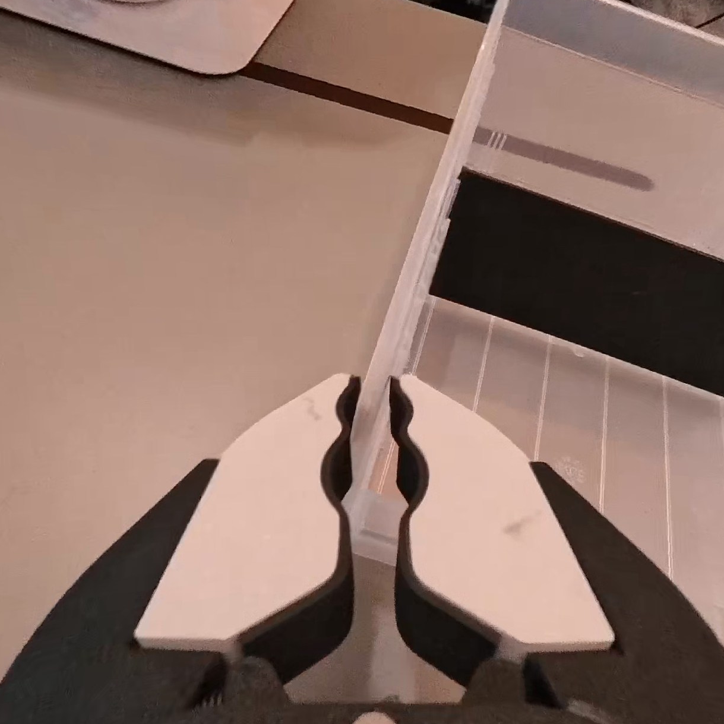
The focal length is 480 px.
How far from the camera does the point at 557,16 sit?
10.79 inches

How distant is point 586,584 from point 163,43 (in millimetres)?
414

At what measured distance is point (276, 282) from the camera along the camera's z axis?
0.864 feet

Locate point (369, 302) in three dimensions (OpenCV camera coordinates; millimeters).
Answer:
(5, -30, 266)

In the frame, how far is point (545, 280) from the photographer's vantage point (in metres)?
0.239

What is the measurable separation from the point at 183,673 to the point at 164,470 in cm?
15.5

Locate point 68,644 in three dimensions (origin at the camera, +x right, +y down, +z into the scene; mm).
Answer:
(-39, 37, 60)

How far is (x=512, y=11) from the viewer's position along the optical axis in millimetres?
278

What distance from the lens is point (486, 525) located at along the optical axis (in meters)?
0.078

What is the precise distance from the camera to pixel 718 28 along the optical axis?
2.425 metres

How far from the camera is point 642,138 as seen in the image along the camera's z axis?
31.9 centimetres

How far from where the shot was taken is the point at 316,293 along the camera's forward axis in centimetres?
26.4

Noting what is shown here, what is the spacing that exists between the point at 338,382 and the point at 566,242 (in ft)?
0.499

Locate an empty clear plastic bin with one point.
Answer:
[440,247]
